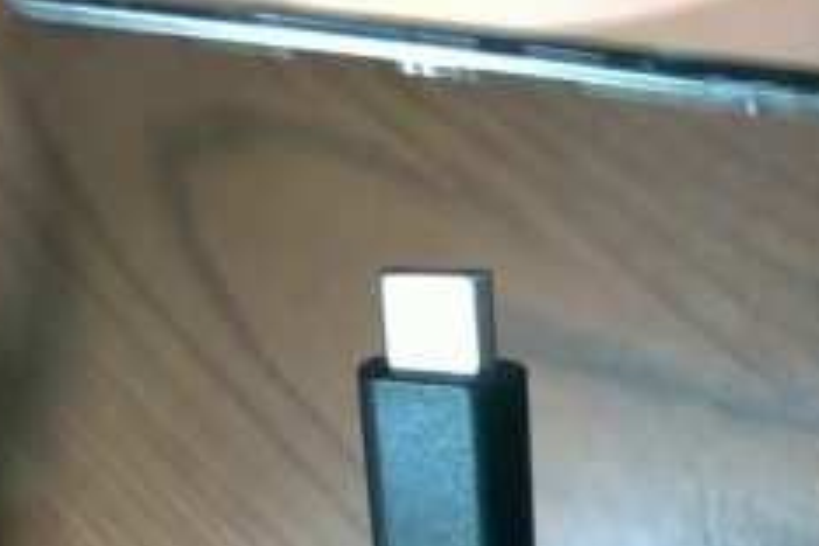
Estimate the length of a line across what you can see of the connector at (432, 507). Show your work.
Real span ~ 1.3 cm
Edge pixels: (373, 510), (530, 503)
Span in the image = sqrt((530 - 373)**2 + (510 - 503)**2) = 157 px
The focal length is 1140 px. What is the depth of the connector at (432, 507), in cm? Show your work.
Depth = focal length * real span / span in the image = 1140 * 1.3 / 157 = 9.4 cm
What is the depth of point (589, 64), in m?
0.075
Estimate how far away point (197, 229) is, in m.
0.344
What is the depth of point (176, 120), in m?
0.349
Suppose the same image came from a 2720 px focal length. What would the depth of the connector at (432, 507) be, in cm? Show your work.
Depth = focal length * real span / span in the image = 2720 * 1.3 / 157 = 22.5 cm
